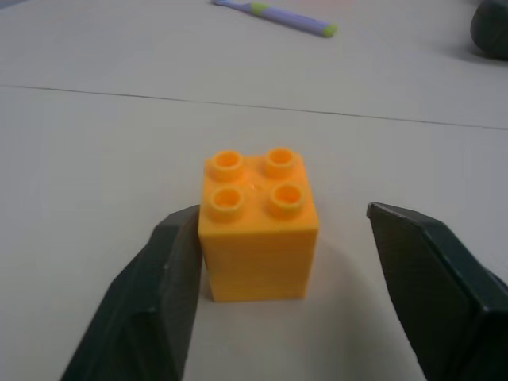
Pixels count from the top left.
The yellow-orange cube has a width of three centimetres.
The object referred to as the yellow-orange cube is roughly five centimetres long.
